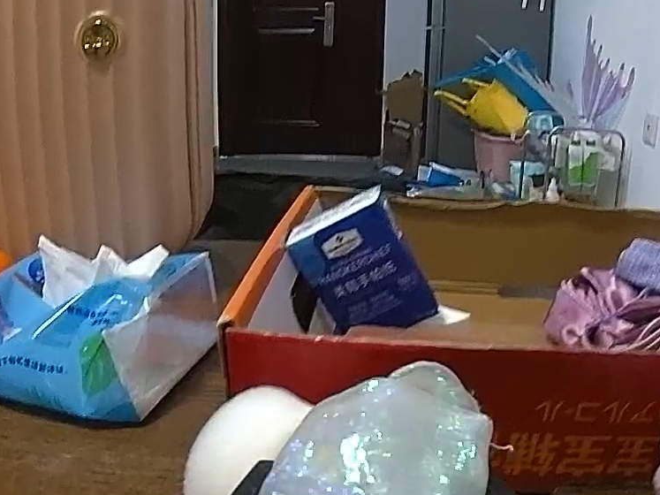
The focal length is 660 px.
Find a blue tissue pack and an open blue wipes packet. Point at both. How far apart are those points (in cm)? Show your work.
Blue tissue pack: pixel (361, 271), depth ≈ 34.0 cm
Open blue wipes packet: pixel (78, 335), depth ≈ 29.8 cm
Gap in the image plane ≈ 14.1 cm
Depth gap = 34.0 − 29.8 = 4.2 cm
Straight-line distance = √(gap in the image plane² + depth gap²) = √(14.1² + 4.2²) = 14.7 cm
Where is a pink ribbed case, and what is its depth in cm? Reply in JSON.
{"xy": [26, 103], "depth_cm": 37.1}
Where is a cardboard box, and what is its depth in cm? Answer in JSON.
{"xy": [599, 422], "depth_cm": 24.1}
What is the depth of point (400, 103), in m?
3.845
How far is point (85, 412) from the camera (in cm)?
28.8
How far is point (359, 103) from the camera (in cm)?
450.0
